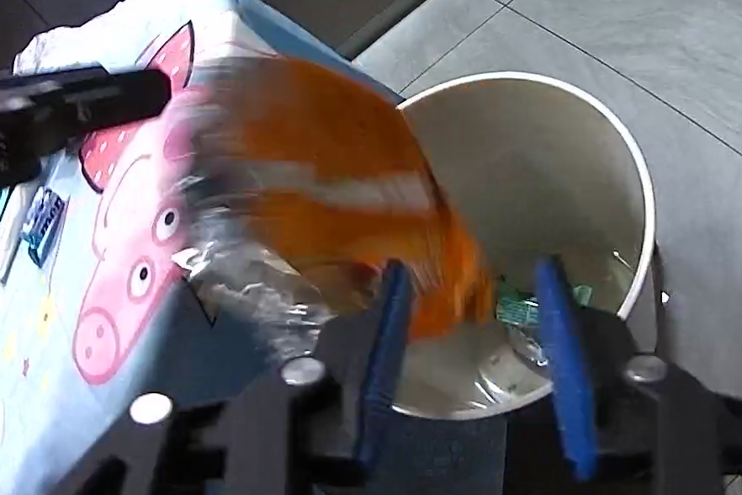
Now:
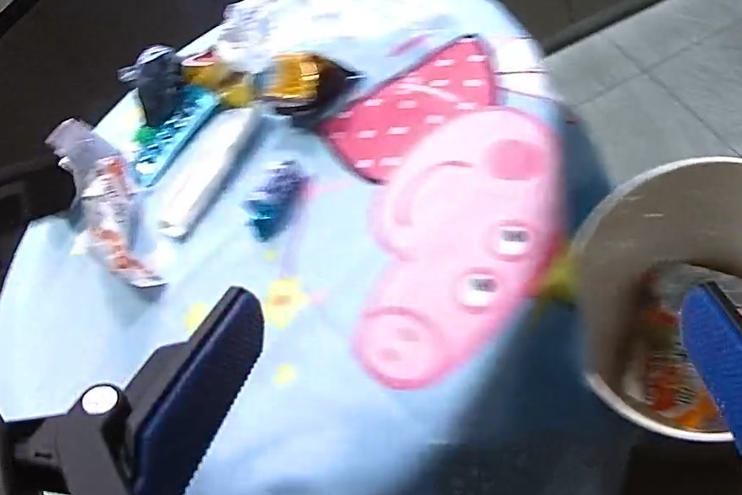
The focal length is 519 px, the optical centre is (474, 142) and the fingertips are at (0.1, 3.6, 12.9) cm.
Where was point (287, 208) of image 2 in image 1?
[51, 233]
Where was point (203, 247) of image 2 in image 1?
[12, 284]
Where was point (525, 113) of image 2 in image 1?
[201, 88]
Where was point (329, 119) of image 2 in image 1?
[87, 140]
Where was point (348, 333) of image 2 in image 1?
[72, 338]
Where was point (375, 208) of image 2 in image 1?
[97, 216]
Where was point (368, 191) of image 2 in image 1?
[97, 201]
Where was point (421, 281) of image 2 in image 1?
[109, 279]
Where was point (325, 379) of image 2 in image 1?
[59, 382]
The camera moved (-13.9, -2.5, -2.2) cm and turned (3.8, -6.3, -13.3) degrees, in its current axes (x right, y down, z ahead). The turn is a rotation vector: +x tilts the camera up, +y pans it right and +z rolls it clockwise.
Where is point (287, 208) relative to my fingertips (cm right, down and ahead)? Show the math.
Same point in image 1: (51, 233)
Lens distortion: too large to triangulate
Estimated depth ≈ 29.9 cm
Right of the camera ≈ -11.4 cm
Down from the camera ≈ 4.0 cm
From the fingertips = (right, down, depth) - fingertips = (-11.4, 4.0, 29.9) - (0.1, 3.6, 12.9) = (-11.5, 0.4, 17.0) cm
Between the fingers? no
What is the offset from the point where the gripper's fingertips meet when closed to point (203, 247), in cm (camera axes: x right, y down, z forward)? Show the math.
Same point in image 1: (12, 284)
Lens distortion: too large to triangulate
Estimated depth ≈ 30.0 cm
Right of the camera ≈ -17.7 cm
Down from the camera ≈ 6.8 cm
From the fingertips = (right, down, depth) - fingertips = (-17.7, 6.8, 30.0) - (0.1, 3.6, 12.9) = (-17.8, 3.2, 17.1) cm
Between the fingers? no
